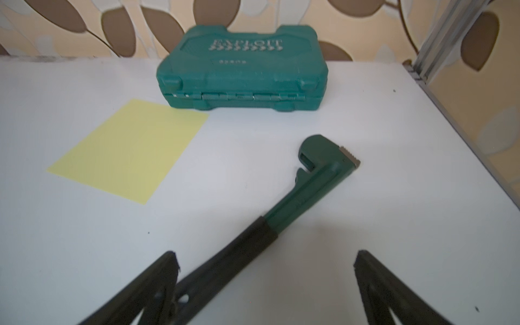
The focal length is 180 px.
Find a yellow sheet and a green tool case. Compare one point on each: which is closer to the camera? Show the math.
Yellow sheet: pixel (122, 160), depth ≈ 22.8 cm
Green tool case: pixel (226, 69), depth ≈ 25.7 cm
Compare the depths: 22.8 < 25.7
Closer: yellow sheet
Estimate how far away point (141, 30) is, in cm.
38.8
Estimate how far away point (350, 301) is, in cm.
14.6
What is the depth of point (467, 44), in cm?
28.8
